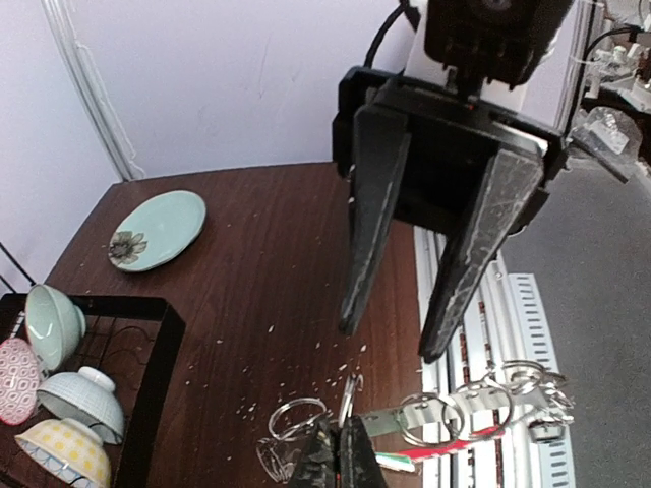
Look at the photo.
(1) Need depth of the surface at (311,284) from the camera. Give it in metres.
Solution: About 0.452 m
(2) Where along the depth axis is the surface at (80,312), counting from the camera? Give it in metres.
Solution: About 0.388 m
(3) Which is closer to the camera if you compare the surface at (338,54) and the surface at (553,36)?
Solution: The surface at (553,36)
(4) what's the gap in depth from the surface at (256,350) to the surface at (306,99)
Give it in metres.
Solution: About 0.225 m
